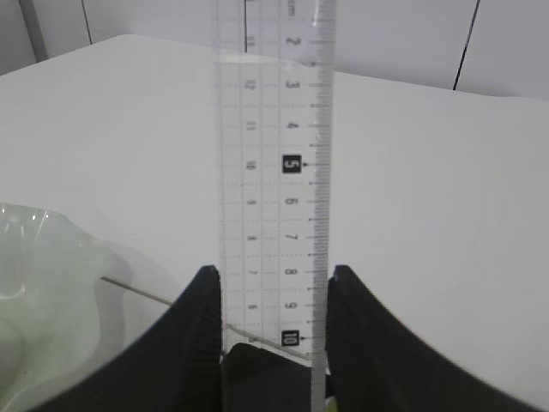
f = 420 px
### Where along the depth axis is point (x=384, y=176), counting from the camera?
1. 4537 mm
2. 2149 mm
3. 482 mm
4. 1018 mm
3

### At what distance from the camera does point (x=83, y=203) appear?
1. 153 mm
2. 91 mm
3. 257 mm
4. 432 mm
4

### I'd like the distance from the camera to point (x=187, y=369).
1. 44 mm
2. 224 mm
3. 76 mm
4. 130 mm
3

